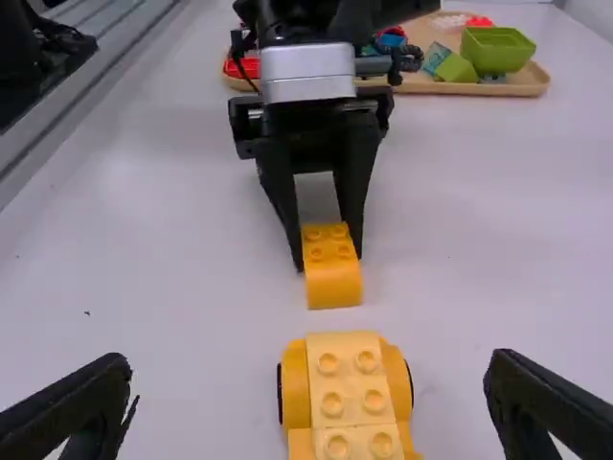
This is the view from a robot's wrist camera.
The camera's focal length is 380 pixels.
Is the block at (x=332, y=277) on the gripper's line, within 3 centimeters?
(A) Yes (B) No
B
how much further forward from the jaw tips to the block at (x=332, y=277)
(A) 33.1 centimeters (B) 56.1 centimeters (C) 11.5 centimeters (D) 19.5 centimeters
C
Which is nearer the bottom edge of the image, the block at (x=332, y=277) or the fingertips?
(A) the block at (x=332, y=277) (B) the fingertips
B
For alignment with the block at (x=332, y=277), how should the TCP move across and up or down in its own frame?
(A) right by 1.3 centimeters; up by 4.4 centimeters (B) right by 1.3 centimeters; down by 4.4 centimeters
B
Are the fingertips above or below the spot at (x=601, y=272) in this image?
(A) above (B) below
B
